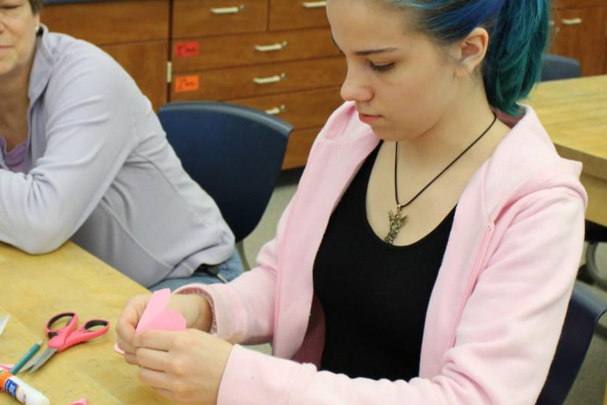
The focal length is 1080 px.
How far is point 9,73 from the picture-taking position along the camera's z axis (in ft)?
6.66

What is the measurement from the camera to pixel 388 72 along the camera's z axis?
4.42 ft

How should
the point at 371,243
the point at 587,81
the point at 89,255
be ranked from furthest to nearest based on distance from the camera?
1. the point at 587,81
2. the point at 89,255
3. the point at 371,243

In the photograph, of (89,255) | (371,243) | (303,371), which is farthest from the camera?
(89,255)

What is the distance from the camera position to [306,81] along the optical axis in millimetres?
4678

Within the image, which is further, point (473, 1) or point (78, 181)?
point (78, 181)

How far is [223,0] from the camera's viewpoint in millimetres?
4314

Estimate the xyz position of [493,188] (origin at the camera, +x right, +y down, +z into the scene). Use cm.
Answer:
(24, -2, 137)

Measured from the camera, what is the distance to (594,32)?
5.84m

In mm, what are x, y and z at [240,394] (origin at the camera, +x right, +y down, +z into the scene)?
(-73, 223, 1260)

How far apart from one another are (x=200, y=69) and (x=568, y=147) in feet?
6.80

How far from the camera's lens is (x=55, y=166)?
6.22 ft

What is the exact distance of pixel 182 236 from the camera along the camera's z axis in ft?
7.11

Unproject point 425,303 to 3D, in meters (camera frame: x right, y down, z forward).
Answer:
(0.16, 0.13, 1.46)

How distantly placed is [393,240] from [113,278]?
19.2 inches

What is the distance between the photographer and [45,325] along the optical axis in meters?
1.55

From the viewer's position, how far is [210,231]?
2193mm

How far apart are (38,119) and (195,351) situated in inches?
35.8

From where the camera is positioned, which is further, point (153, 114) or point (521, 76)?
point (153, 114)

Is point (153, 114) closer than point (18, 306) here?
No

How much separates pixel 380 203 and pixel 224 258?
715mm

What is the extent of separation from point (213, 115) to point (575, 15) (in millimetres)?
3725

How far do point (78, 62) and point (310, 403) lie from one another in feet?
3.36
